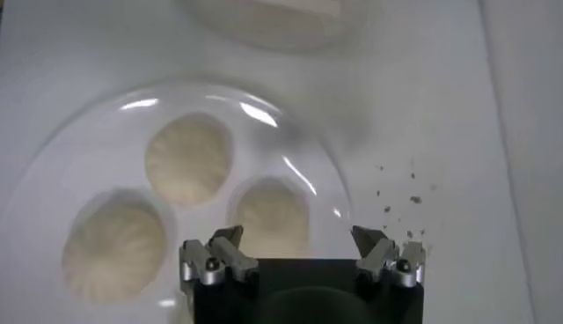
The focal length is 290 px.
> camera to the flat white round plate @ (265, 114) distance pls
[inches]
approximately 11.7 inches
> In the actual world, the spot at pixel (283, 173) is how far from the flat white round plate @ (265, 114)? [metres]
approximately 0.063 metres
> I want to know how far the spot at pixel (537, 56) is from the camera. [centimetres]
approximately 35.5 centimetres
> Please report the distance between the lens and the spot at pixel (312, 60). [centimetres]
approximately 32.9 centimetres
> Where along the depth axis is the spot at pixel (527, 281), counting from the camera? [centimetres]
approximately 34.9 centimetres
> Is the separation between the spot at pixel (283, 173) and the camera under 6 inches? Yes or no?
no
